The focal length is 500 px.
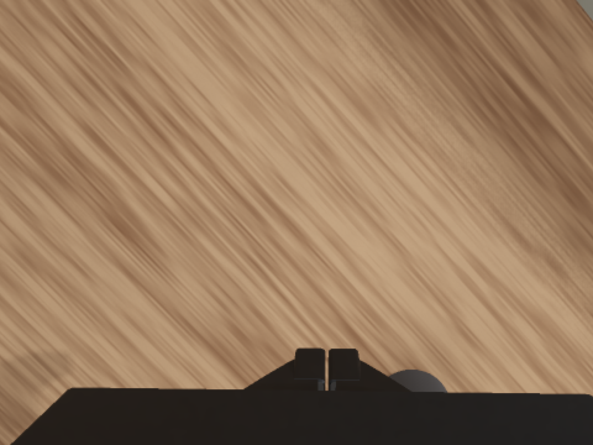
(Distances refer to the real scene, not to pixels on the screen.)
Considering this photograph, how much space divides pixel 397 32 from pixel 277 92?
6.4 cm

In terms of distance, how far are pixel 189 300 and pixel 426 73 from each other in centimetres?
16.5

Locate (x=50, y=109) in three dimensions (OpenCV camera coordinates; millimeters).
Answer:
(-121, -56, 252)

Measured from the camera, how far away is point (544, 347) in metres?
0.258

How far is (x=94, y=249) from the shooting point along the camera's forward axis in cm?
26.0

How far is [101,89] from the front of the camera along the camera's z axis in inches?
9.83

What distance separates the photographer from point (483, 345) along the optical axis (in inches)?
10.19

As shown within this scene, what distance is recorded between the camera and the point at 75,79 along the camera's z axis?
0.250 meters

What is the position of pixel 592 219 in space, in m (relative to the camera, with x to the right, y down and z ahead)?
(0.149, -0.002, 0.248)

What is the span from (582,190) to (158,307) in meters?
0.223

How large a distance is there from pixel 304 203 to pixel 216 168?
47 mm

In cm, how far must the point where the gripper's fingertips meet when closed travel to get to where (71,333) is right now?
17.6

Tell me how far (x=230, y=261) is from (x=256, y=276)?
0.050 feet

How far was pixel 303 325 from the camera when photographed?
26.1 centimetres

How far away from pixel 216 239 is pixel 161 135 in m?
0.058

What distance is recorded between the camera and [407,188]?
0.250 metres

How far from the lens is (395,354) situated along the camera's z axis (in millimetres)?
261

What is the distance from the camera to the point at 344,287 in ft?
0.846

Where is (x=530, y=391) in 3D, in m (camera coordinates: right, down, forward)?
(0.123, 0.089, 0.261)
